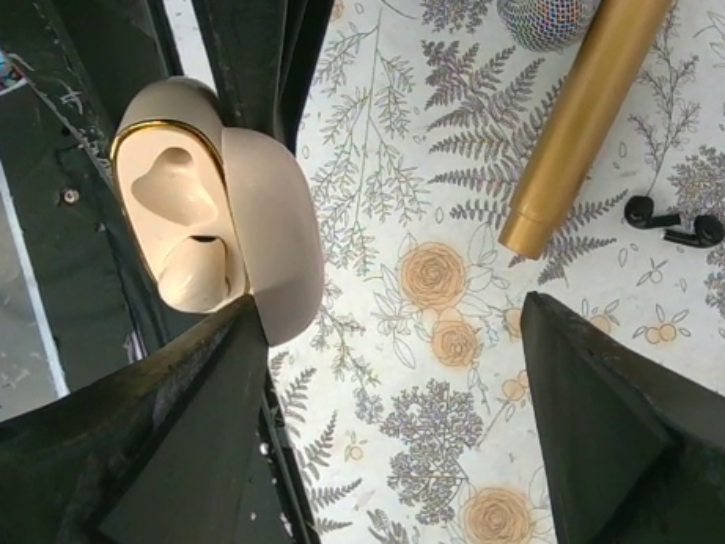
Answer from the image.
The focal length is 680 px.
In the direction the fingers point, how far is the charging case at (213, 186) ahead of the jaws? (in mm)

13 mm

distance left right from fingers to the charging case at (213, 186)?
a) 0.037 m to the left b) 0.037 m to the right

a

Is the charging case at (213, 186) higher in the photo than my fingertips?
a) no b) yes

b

